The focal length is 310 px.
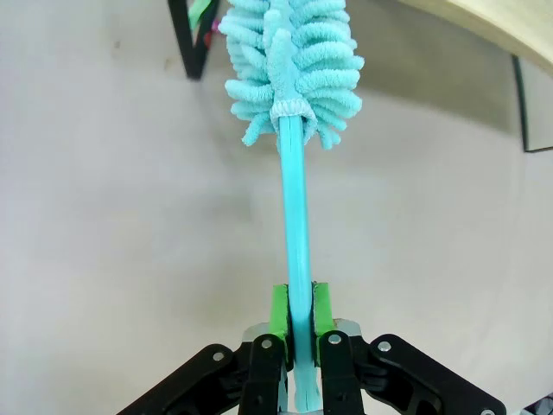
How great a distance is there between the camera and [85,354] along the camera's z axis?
0.767ft

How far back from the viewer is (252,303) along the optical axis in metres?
0.260

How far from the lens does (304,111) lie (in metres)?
0.127

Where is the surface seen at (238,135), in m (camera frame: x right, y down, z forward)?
(-0.036, -0.065, 0.257)

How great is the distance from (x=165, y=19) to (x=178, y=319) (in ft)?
0.903

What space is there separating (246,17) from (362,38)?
0.655 feet

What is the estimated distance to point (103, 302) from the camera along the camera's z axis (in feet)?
0.782

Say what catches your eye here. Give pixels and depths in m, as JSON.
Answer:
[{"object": "teal duster", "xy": [295, 52], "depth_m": 0.122}]

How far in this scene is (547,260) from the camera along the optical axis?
32.6 cm

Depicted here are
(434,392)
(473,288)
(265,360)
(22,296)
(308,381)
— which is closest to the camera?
(434,392)

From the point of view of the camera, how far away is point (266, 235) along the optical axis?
262 millimetres

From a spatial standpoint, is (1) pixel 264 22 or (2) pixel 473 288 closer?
(1) pixel 264 22

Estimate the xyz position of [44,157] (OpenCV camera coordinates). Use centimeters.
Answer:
(-21.7, -5.1, 22.8)

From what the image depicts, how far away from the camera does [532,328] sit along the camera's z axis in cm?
32.4

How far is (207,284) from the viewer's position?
25.4 centimetres

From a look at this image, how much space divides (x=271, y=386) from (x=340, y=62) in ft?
0.420

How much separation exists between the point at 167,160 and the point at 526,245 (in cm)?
42.6

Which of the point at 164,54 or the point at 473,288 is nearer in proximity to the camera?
the point at 164,54
